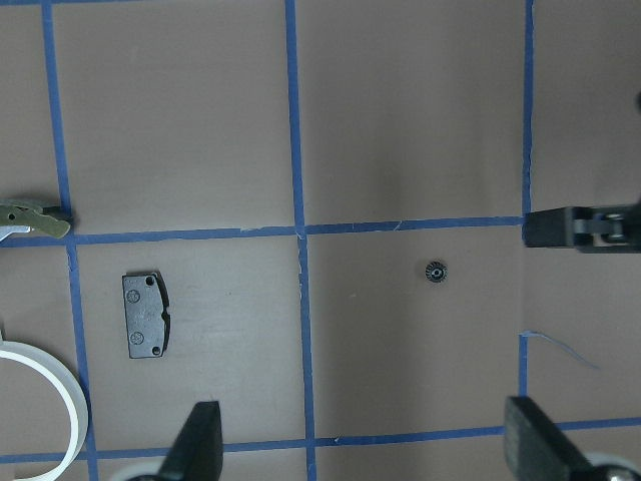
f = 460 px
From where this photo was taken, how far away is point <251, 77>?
47.1 cm.

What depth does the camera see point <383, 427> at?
52.0 cm.

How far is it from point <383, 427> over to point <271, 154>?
32.4 cm.

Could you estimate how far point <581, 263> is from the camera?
50.8 cm.

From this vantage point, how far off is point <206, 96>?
47.1 cm.

